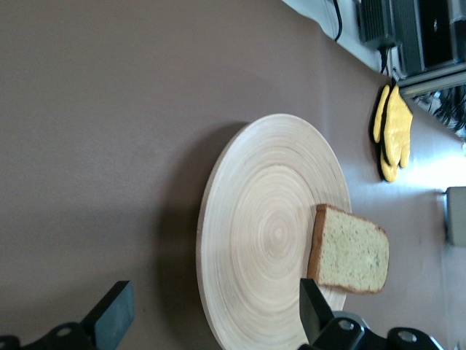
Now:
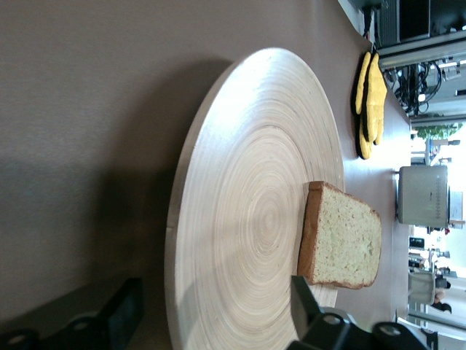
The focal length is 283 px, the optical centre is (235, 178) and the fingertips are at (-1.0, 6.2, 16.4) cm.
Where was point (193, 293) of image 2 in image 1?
[217, 285]
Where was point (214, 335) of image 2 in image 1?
[233, 309]
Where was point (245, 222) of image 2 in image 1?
[257, 234]
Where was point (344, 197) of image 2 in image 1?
[347, 216]
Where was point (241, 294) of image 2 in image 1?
[255, 286]
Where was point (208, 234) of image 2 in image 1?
[226, 243]
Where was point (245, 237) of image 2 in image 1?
[257, 245]
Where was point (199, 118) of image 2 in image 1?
[216, 166]
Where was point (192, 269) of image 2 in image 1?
[215, 268]
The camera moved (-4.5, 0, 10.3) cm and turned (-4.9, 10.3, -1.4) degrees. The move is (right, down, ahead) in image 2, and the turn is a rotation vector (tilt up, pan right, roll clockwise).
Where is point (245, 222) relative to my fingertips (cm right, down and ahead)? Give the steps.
In image 1: (257, 234)
Lens distortion: small
With the camera's turn undone = (257, 234) rotated by (4.9, -10.3, 1.4) degrees = (205, 209)
Disparity in x = 205 - 245 = -40 px
Pixels from centre = 205 - 235 = -30 px
Depth = (focal length * move right - pixels from centre * move ahead) / disparity = (283 * (-4.5) - (-30) * 10.3) / (-40) = (-1273.5 - (-309)) / (-40) = -964.5 / (-40) = 24.1 cm
Right of the camera = (x - centre x) * depth / focal length = (245 - 235) * 24.1 / 283 = 0.9 cm
Down from the camera = (y - centre y) * depth / focal length = (222 - 178) * 24.1 / 283 = 3.7 cm
Offset = (right, down, depth) - fingertips = (0.9, 3.7, 24.1) - (-1.0, 6.2, 16.4) = (1.9, -2.5, 7.7) cm
Between the fingers? no
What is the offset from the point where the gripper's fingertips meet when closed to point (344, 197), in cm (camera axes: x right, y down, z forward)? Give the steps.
In image 1: (347, 216)
Lens distortion: small
With the camera's turn undone = (347, 216) rotated by (4.9, -10.3, 1.4) degrees = (290, 192)
Disparity in x = 290 - 344 = -54 px
Pixels from centre = 290 - 235 = 55 px
Depth = (focal length * move right - pixels from centre * move ahead) / disparity = (283 * (-4.5) - 55 * 10.3) / (-54) = (-1273.5 - 566.5) / (-54) = -1840 / (-54) = 34.1 cm
Right of the camera ~ 13.3 cm
Down from the camera ~ 2.3 cm
Offset = (right, down, depth) - fingertips = (13.3, 2.3, 34.1) - (-1.0, 6.2, 16.4) = (14.3, -3.9, 17.7) cm
Between the fingers? no
